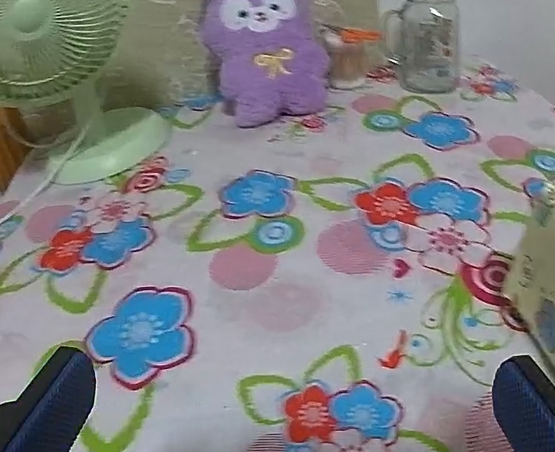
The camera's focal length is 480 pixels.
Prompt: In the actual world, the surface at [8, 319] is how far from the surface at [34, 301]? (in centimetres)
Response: Straight line: 2.9 centimetres.

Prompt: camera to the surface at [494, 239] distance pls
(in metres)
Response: Roughly 0.355 metres from the viewpoint.

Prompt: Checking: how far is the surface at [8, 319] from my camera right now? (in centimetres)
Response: 35.9 centimetres.

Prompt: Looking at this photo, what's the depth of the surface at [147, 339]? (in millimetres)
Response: Around 328 millimetres.

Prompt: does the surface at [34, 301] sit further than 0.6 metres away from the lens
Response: No.

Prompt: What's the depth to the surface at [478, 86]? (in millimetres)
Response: The surface at [478, 86] sits about 596 millimetres away.

